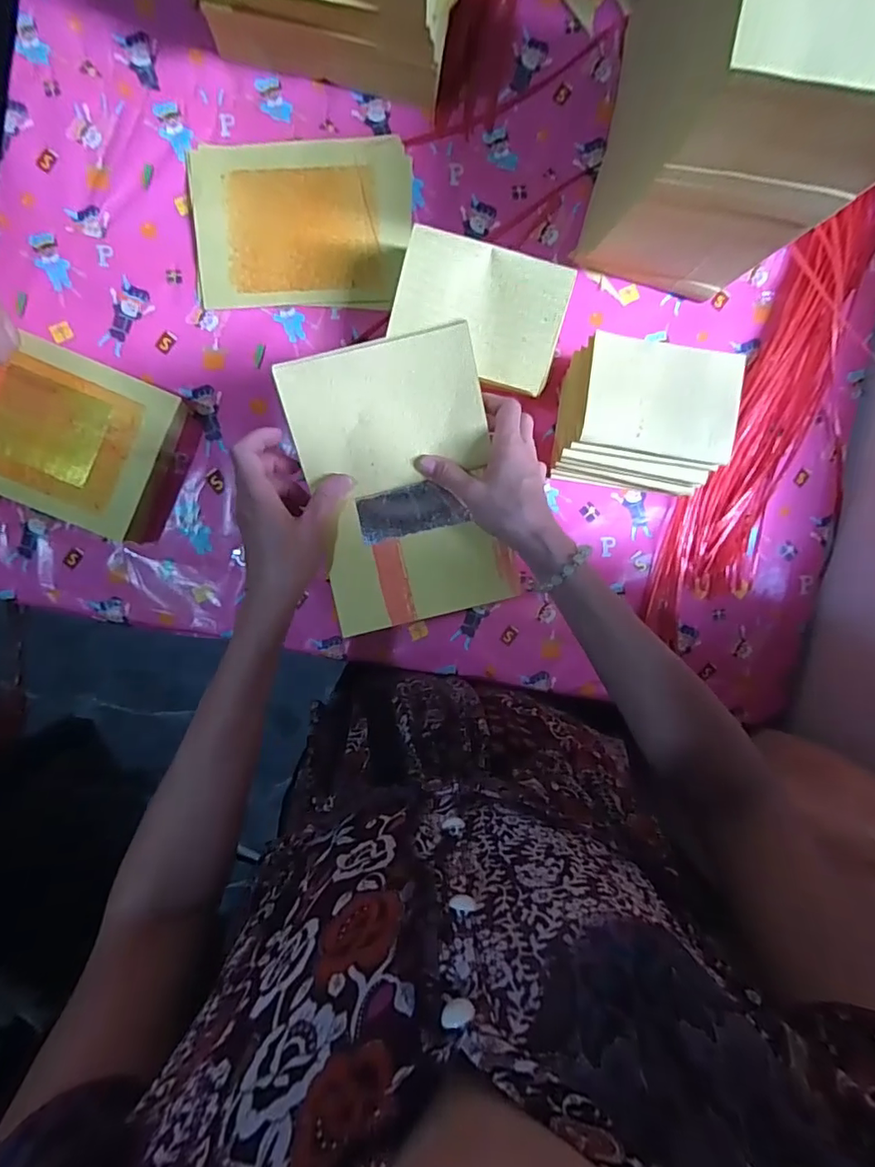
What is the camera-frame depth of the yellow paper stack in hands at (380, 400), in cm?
43.8
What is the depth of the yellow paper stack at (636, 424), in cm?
57.6
